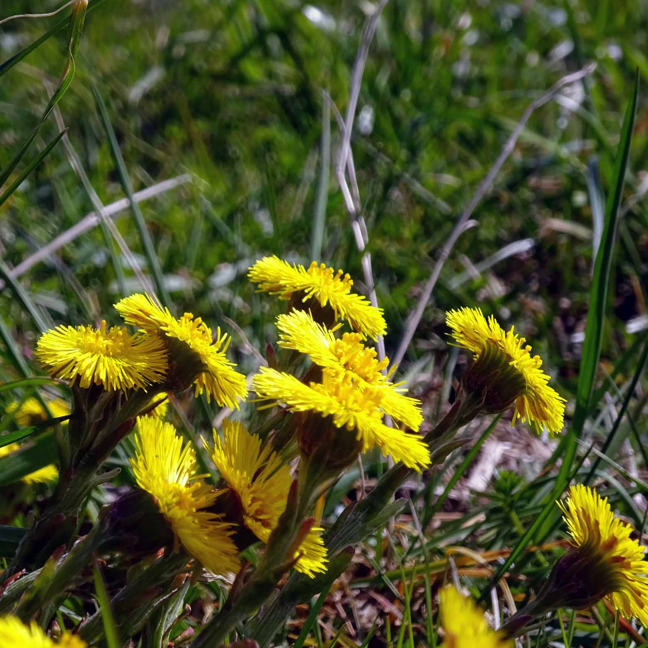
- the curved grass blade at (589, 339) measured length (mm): 100
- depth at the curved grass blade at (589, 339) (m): 0.205
